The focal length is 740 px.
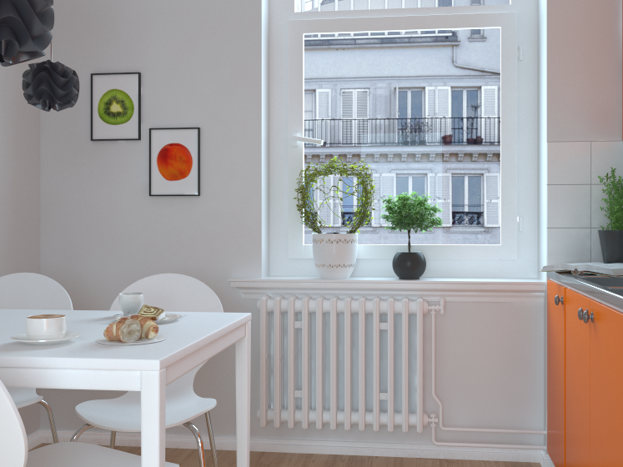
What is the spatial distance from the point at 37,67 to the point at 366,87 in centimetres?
167

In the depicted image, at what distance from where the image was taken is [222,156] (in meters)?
3.49

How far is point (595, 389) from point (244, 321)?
111 centimetres

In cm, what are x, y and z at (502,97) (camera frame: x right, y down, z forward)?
(90, -64, 344)

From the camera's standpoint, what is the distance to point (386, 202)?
3.41 meters

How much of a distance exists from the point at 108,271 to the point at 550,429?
7.00 feet

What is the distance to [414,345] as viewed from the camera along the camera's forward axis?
336 centimetres

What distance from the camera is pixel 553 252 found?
3.18 metres

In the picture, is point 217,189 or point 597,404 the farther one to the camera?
point 217,189

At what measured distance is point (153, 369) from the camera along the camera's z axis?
1579 mm

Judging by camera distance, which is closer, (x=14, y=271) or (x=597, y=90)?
(x=597, y=90)

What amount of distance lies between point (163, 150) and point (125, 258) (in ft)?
1.81

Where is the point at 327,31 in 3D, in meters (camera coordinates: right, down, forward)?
(0.08, -0.98, 3.56)

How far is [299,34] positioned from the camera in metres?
3.58

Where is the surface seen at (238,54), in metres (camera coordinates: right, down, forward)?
(-0.34, -0.84, 3.47)

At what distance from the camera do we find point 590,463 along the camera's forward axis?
235 centimetres

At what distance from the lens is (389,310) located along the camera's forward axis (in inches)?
127

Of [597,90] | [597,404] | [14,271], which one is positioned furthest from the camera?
[14,271]

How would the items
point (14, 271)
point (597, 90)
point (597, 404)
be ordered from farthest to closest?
point (14, 271), point (597, 90), point (597, 404)

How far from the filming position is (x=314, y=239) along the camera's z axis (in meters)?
3.41

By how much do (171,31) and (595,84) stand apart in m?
1.95

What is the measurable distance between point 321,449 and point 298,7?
2113 millimetres
